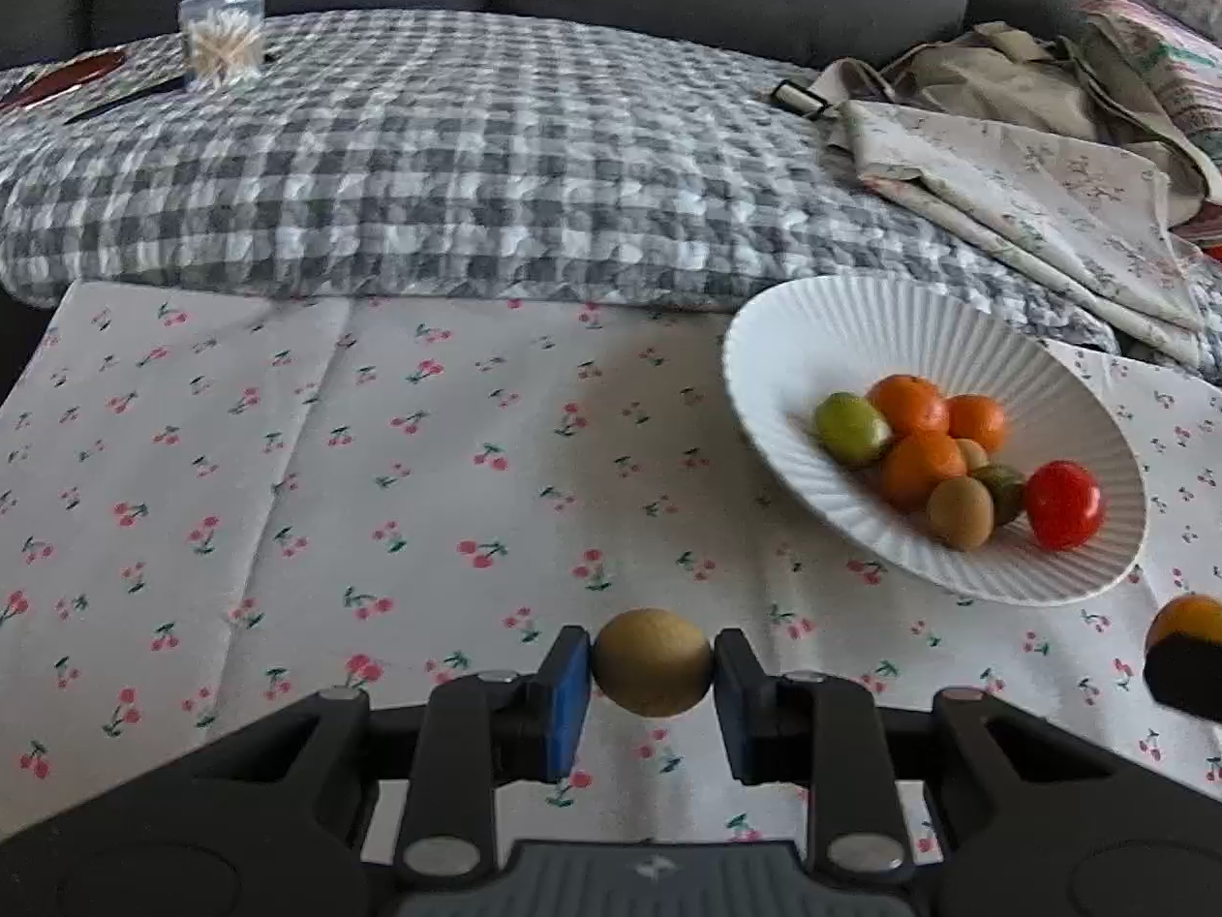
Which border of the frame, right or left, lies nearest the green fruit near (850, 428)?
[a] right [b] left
a
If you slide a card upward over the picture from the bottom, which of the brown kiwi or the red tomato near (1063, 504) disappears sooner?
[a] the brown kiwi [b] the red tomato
a
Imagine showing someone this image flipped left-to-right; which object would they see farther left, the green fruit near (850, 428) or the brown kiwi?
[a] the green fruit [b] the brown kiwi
a
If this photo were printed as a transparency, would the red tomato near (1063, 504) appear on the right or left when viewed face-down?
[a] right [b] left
b
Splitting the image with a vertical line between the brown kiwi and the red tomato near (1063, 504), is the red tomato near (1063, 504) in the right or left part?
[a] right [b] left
a
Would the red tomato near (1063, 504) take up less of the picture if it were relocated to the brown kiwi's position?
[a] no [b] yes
a
